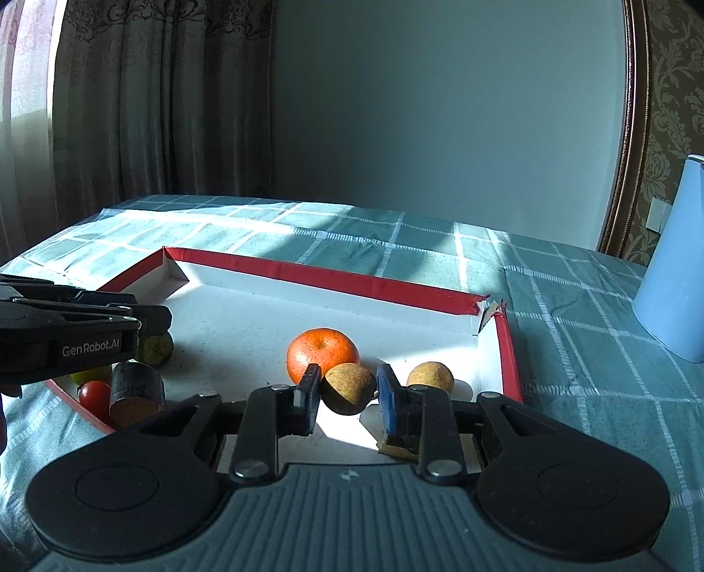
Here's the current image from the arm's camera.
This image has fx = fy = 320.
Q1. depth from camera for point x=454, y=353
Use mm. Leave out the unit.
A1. 236

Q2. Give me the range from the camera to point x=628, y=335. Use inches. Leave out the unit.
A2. 10.5

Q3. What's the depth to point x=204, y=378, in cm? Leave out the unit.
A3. 20.1

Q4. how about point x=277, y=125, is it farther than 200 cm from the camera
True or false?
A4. false

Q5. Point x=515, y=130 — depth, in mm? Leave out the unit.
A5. 790

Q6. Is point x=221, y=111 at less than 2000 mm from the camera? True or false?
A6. true

